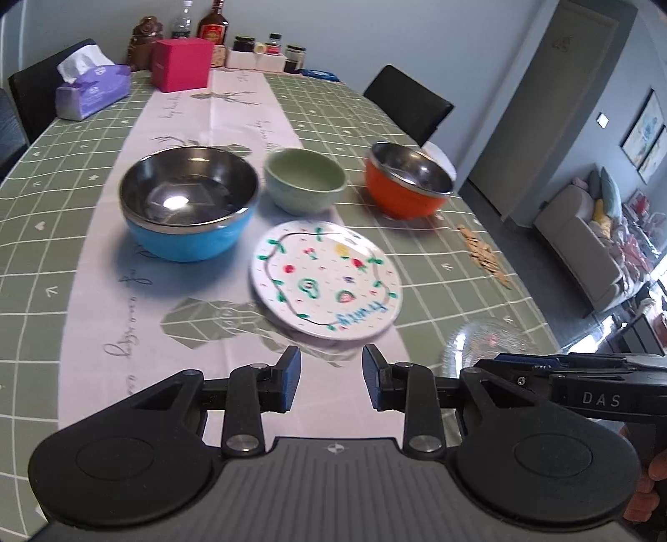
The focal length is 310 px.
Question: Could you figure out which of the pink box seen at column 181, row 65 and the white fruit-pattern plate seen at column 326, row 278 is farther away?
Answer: The pink box.

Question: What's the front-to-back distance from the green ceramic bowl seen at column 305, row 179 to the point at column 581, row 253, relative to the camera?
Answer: 1.477 m.

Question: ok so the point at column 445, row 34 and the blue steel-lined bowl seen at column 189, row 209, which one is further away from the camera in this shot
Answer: The point at column 445, row 34.

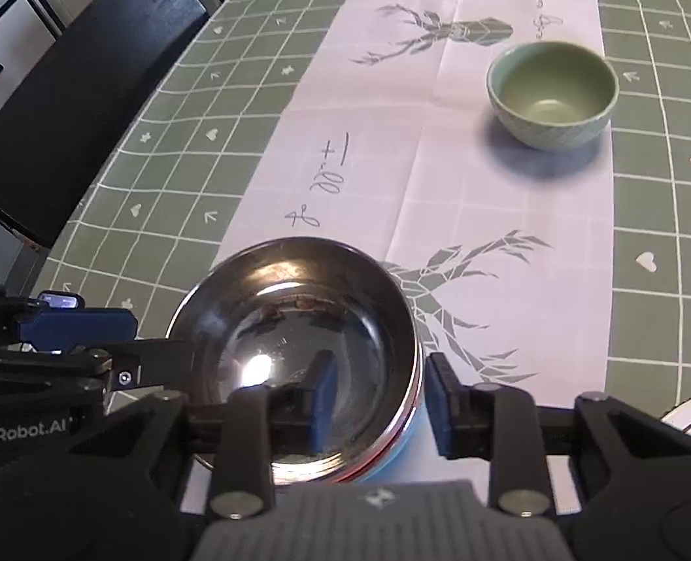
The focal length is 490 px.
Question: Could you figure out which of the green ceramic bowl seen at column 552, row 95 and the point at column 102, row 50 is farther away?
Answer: The point at column 102, row 50.

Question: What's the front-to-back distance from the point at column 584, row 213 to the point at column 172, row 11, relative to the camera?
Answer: 0.279 m.

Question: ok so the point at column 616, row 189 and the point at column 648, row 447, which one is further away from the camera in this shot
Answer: The point at column 616, row 189.

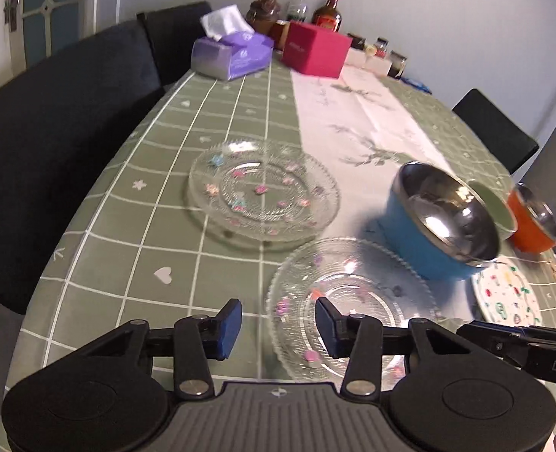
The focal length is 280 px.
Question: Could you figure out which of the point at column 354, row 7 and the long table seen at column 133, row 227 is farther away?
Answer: The point at column 354, row 7.

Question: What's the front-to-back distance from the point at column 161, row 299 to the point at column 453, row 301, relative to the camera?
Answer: 0.056 m.

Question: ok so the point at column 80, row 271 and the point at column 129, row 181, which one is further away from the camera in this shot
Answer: The point at column 129, row 181.

